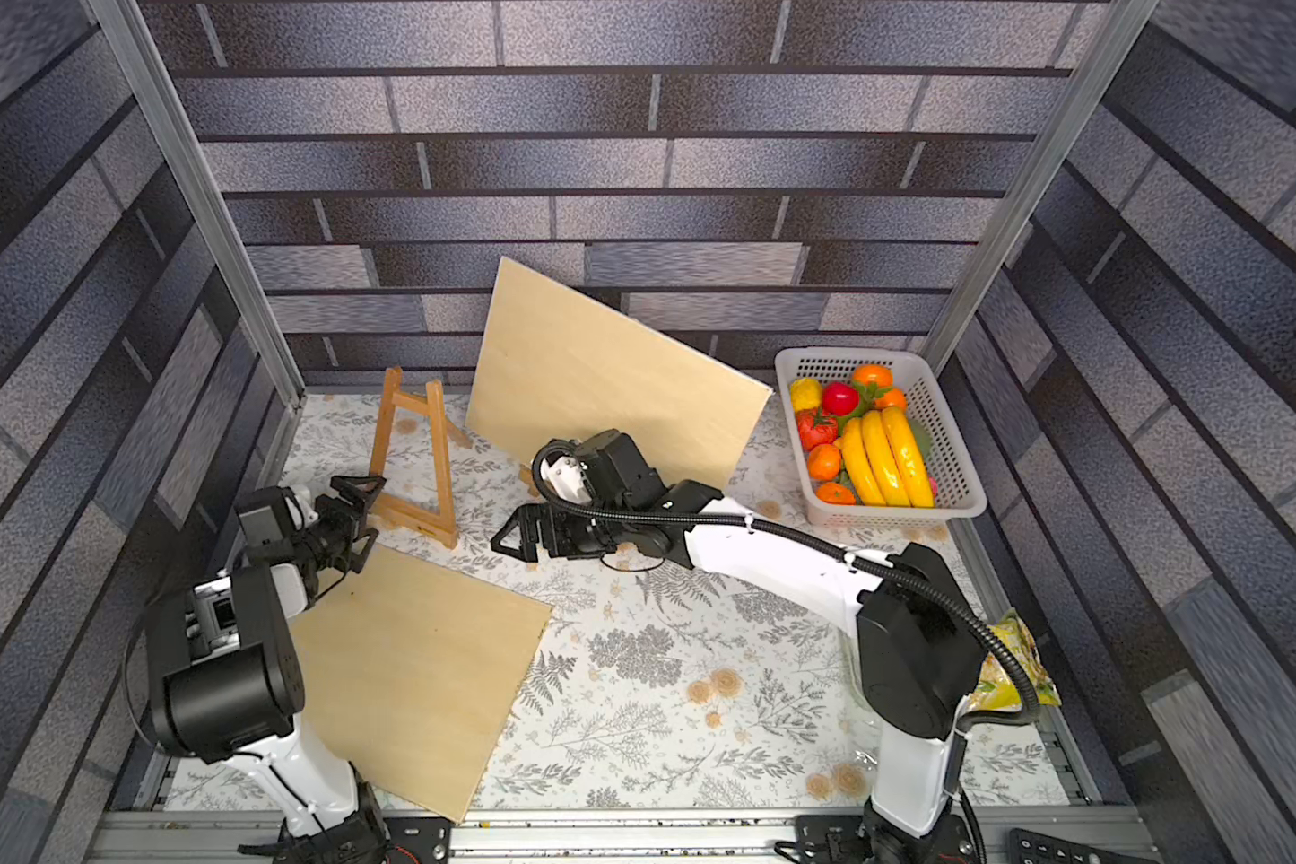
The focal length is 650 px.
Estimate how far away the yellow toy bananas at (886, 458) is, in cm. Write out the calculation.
Edges: (876, 410), (897, 506)
Actual size ≈ 15.5 cm
Apparent size = √((897 − 876)² + (506 − 410)²) = 98 px
Distance from the camera = focal length × actual size / apparent size = 650 × 15.5 / 98 = 102.8 cm
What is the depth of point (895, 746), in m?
0.583
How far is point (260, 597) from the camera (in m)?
0.518
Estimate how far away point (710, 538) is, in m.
0.607
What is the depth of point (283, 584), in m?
0.670
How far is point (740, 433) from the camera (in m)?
0.829
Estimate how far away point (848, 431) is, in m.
1.074
